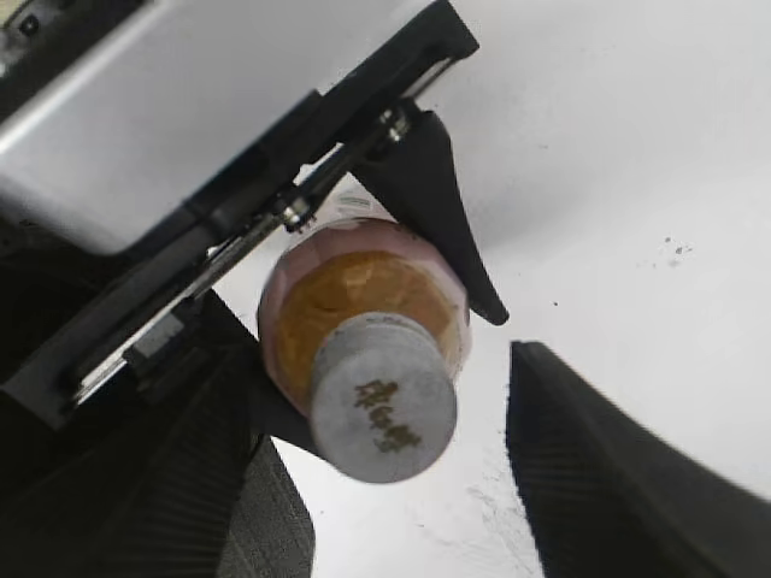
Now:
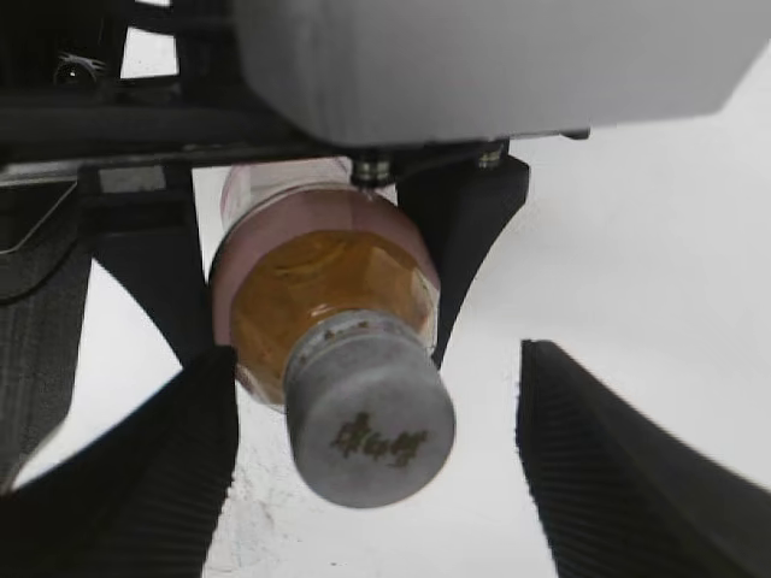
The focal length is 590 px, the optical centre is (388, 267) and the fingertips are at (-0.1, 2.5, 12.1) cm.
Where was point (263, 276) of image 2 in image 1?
[282, 340]
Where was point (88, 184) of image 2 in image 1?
[135, 359]
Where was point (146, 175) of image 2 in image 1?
[164, 326]
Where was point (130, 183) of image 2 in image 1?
[158, 339]
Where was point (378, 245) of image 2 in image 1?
[346, 260]
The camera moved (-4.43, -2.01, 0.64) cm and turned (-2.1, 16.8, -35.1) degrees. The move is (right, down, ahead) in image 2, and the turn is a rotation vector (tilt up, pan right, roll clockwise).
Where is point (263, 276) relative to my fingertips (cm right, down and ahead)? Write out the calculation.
Match in image 1: (282, 340)
Lens distortion: small
With the camera's turn undone = (282, 340) rotated by (2.1, -16.8, 35.1) degrees = (80, 189)
Shift in x = 80 - 263 = -183 px
Pixels from centre = 80 - 388 = -308 px
Depth = (focal length * move right - pixels from centre * move ahead) / shift = (590 * (-4.43) - (-308) * 0.64) / (-183) = (-2613.7 - (-197.12)) / (-183) = -2416.58 / (-183) = 13.2 cm
Right of the camera = (x - centre x) * depth / focal length = (263 - 388) * 13.2 / 590 = -2.8 cm
Down from the camera = (y - centre y) * depth / focal length = (276 - 267) * 13.2 / 590 = 0.2 cm
Offset = (right, down, depth) - fingertips = (-2.8, 0.2, 13.2) - (-0.1, 2.5, 12.1) = (-2.7, -2.3, 1.1) cm
If I closed now, would that point be between the fingertips? no
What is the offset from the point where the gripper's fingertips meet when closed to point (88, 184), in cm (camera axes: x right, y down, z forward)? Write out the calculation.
Match in image 1: (135, 359)
Lens distortion: small
With the camera's turn undone = (135, 359) rotated by (2.1, -16.8, 35.1) degrees = (-98, 101)
Shift in x = -98 - 88 = -186 px
Pixels from centre = -98 - 388 = -486 px
Depth = (focal length * move right - pixels from centre * move ahead) / shift = (590 * (-4.43) - (-486) * 0.64) / (-186) = (-2613.7 - (-311.04)) / (-186) = -2302.66 / (-186) = 12.4 cm
Right of the camera = (x - centre x) * depth / focal length = (88 - 388) * 12.4 / 590 = -6.3 cm
Down from the camera = (y - centre y) * depth / focal length = (184 - 267) * 12.4 / 590 = -1.7 cm
Offset = (right, down, depth) - fingertips = (-6.3, -1.7, 12.4) - (-0.1, 2.5, 12.1) = (-6.2, -4.2, 0.3) cm
If I closed now, would that point be between the fingertips? no
